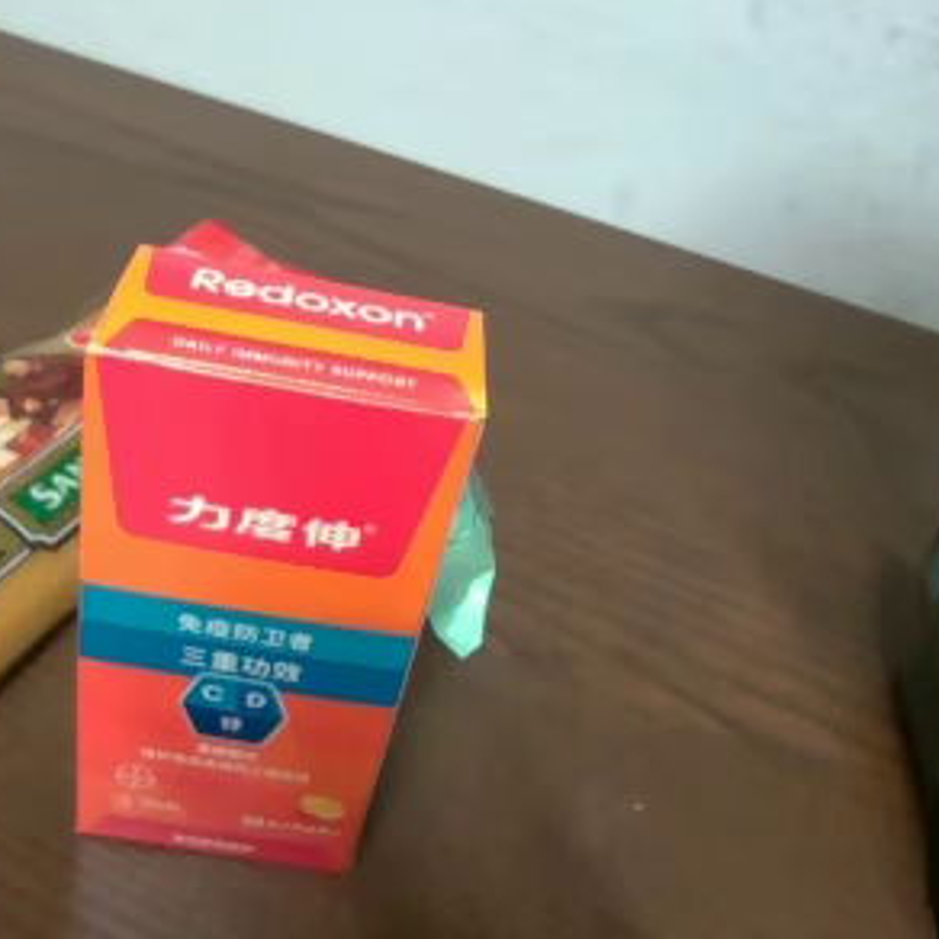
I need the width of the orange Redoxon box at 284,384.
about 6.6 centimetres
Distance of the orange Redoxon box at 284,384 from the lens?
about 17.5 centimetres
